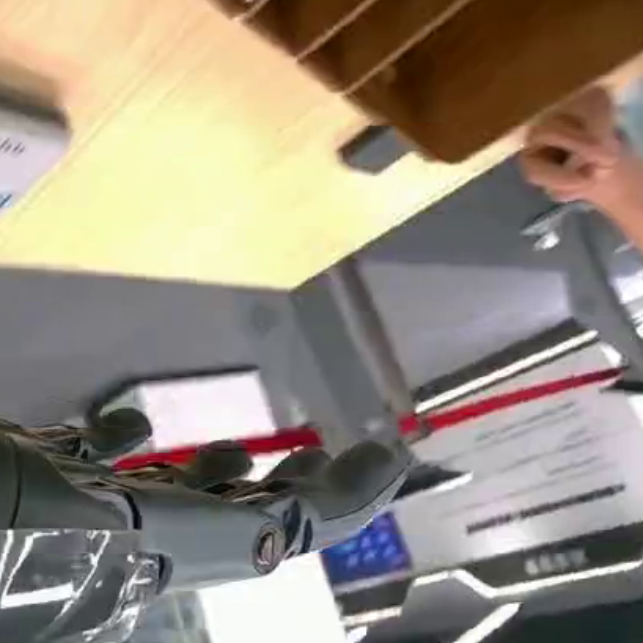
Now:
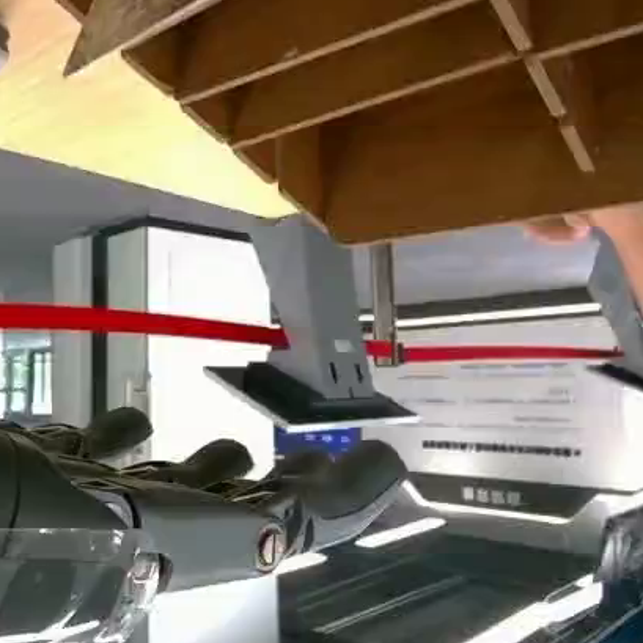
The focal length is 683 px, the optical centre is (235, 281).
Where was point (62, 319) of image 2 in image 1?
hidden
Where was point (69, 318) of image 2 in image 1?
hidden
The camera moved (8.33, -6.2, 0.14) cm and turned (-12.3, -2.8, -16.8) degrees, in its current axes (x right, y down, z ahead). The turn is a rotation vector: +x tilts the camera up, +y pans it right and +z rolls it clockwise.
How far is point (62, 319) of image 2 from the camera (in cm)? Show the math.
Match in image 1: hidden, so can't triangulate
Estimated depth ≈ 122.5 cm
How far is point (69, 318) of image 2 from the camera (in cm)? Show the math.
Match in image 1: hidden, so can't triangulate
Estimated depth ≈ 123.1 cm
